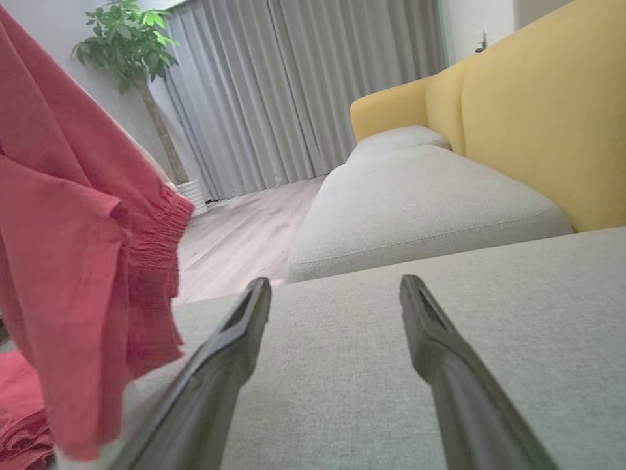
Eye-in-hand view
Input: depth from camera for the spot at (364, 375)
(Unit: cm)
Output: 24.3 centimeters.
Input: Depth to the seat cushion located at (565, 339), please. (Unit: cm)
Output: 22.2 centimeters.
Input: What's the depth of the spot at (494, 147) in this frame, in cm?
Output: 100.3 centimeters.
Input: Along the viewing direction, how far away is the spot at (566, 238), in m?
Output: 0.385 meters.
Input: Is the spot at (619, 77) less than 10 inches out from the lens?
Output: No.
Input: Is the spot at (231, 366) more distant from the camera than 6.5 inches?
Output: No.
